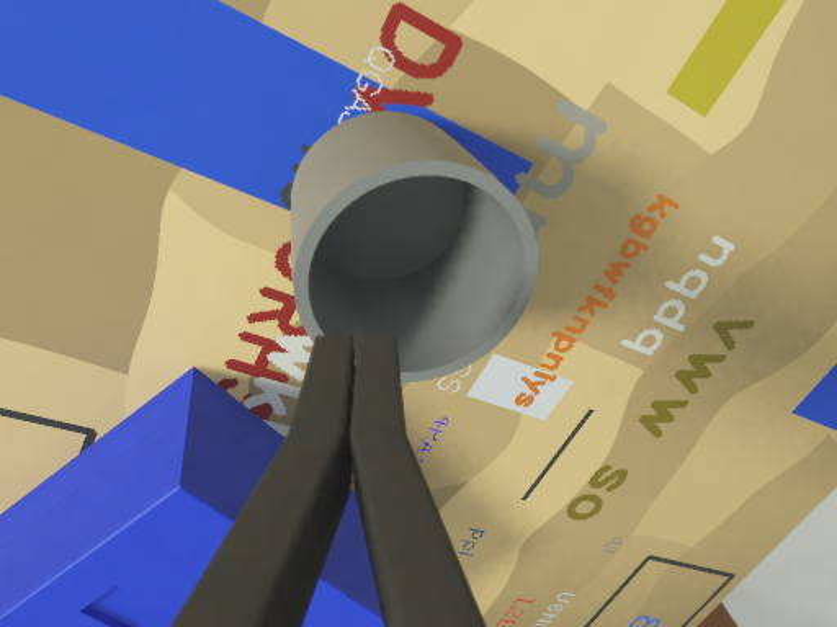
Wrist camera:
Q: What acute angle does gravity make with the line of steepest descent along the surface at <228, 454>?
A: 0°.
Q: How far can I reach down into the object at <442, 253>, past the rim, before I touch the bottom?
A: 5 cm.
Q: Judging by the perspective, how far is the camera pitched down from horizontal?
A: 56°.
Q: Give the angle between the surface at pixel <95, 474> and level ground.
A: 90°.
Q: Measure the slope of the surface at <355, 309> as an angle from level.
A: 87°.
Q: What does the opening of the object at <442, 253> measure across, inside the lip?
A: 6 cm.
